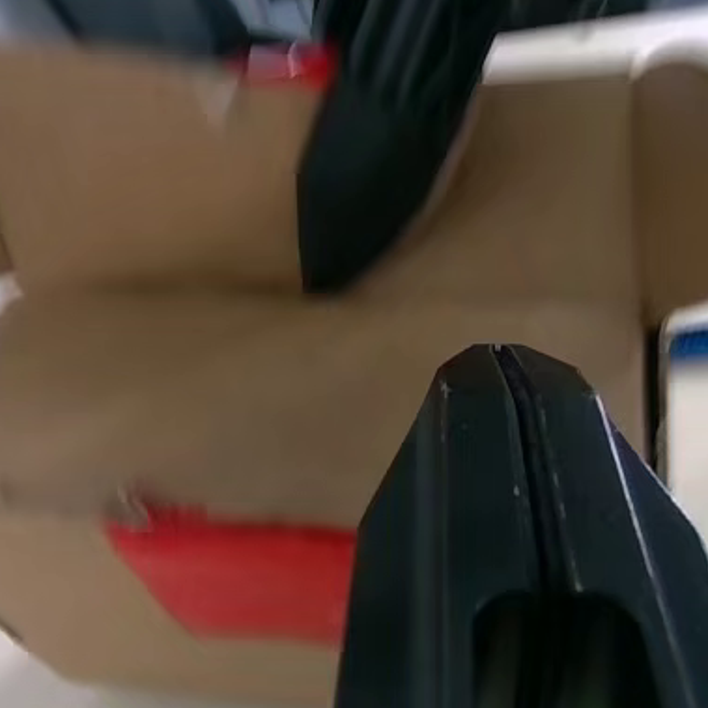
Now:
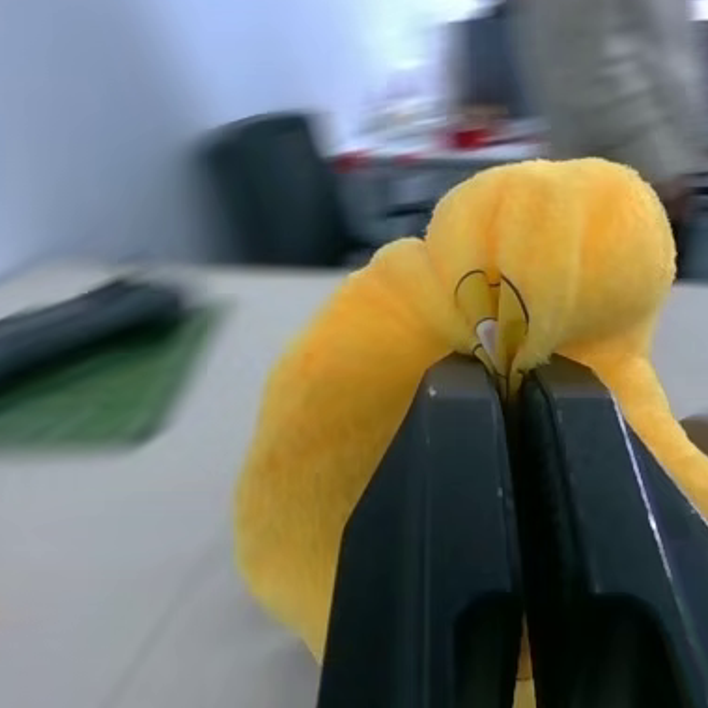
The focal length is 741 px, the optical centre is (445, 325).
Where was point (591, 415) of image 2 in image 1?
on the gripper
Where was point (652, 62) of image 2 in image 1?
out of view
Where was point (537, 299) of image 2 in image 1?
out of view
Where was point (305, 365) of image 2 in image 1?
moved
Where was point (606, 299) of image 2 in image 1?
out of view
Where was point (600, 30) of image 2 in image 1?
out of view
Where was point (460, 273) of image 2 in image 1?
moved
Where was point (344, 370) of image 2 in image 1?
out of view
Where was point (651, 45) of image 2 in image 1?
out of view
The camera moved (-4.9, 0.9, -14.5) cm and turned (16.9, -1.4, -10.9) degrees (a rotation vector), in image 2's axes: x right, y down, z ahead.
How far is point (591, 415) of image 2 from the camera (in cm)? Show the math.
Match in image 1: it moves with the camera, so can't triangulate
Depth ≈ 7.4 cm
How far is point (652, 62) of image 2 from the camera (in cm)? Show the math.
Match in image 1: out of view, so can't triangulate
Depth ≈ 93.7 cm
